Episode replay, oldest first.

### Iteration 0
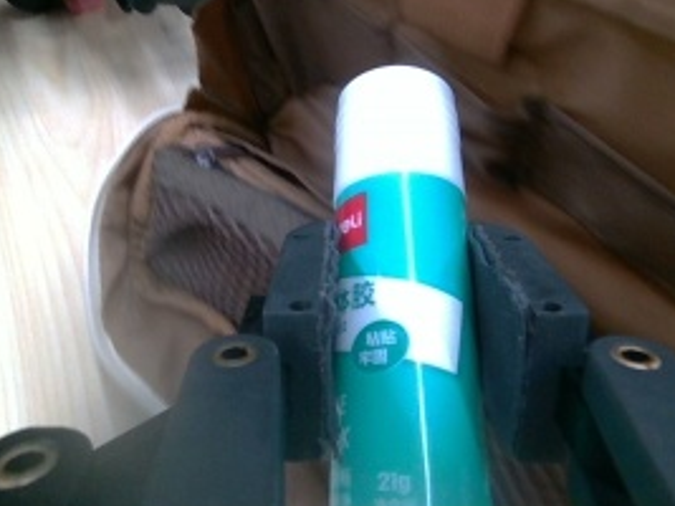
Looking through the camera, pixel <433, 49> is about 5 inches away.
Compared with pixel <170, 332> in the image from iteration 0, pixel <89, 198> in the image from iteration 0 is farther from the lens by 2 inches.

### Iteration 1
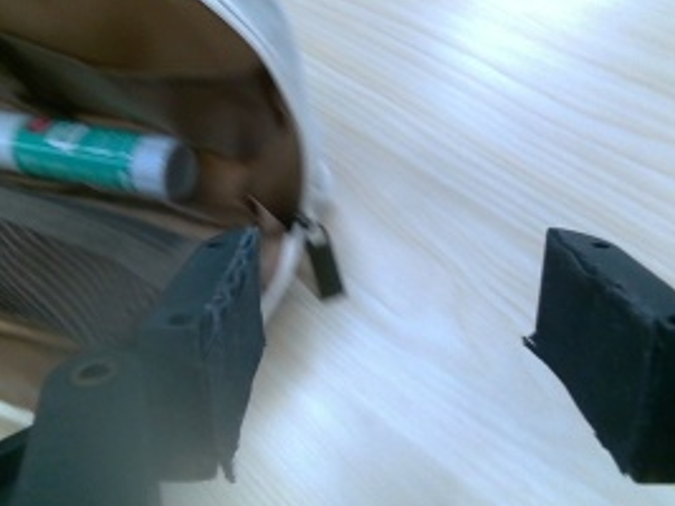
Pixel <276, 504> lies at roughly 7 inches from the camera.
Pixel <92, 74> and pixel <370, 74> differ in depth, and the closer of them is pixel <92, 74>.
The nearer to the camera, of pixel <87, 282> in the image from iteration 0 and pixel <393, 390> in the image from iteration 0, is pixel <393, 390> in the image from iteration 0.
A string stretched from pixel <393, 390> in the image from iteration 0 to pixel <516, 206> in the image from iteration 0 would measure 4 inches.
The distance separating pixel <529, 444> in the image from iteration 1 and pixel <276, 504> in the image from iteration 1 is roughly 3 inches.
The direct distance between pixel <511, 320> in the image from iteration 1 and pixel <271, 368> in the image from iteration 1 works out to 3 inches.
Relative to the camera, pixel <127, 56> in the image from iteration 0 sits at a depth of 10 inches.
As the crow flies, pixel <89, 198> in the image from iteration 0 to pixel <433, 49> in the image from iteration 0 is 6 inches.
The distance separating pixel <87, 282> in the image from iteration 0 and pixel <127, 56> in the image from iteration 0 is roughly 5 inches.
